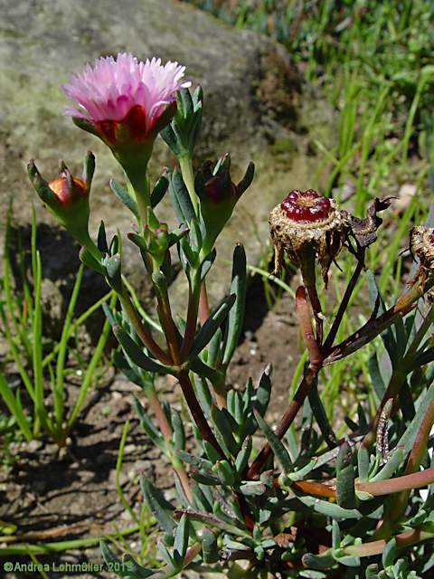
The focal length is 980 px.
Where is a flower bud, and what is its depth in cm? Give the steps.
Position in the image: (219, 194)
Edge pixels: (206, 249), (229, 155)
Size in pixels = sqrt((229 - 206)^2 + (249 - 155)^2) = 97 px
Real size ≈ 2.2 cm
Distance from the camera = focal length * real size / size in pixels = 980 * 2.2 / 97 = 22.2 cm
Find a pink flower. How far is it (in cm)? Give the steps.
Position in the image: (123, 95)
Edge pixels: (65, 109), (189, 82)
Size in pixels = sqrt((189 - 65)^2 + (109 - 82)^2) = 127 px
Real size ≈ 2.7 cm
Distance from the camera = focal length * real size / size in pixels = 980 * 2.7 / 127 = 20.8 cm
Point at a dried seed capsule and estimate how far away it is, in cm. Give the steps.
Position in the image: (307, 232)
Edge pixels: (300, 191), (314, 282)
Size in pixels = sqrt((314 - 300)^2 + (282 - 191)^2) = 92 px
Real size ≈ 2.1 cm
Distance from the camera = focal length * real size / size in pixels = 980 * 2.1 / 92 = 22.4 cm
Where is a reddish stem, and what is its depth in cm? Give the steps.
Position in the image: (286, 419)
Edge pixels: (250, 478), (318, 365)
Size in pixels = sqrt((318 - 250)^2 + (478 - 365)^2) = 132 px
Real size ≈ 3.5 cm
Distance from the camera = focal length * real size / size in pixels = 980 * 3.5 / 132 = 26.0 cm
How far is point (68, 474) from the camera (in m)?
0.384
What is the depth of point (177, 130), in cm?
25.3
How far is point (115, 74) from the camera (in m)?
0.206
